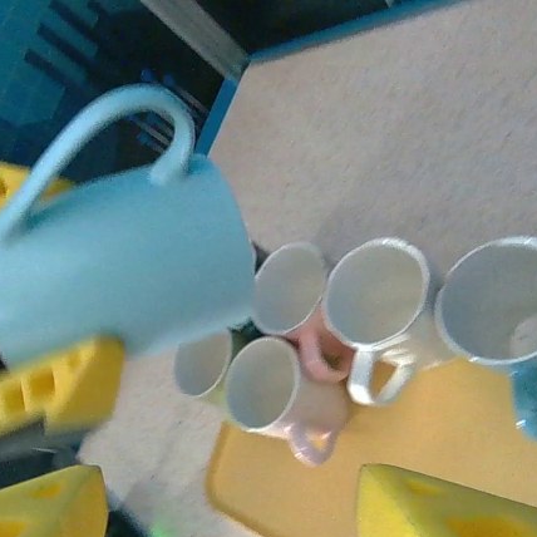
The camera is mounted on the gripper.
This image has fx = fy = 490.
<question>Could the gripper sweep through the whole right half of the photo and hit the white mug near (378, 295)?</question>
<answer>yes</answer>
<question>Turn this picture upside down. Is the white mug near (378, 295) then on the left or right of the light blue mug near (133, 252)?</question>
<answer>left</answer>
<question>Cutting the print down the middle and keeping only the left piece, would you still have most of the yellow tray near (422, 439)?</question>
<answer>no</answer>
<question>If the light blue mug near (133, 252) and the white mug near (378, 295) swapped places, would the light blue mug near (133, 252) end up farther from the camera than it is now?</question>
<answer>yes</answer>
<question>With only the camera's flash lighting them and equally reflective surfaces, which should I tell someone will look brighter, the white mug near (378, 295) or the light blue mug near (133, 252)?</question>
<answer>the light blue mug</answer>
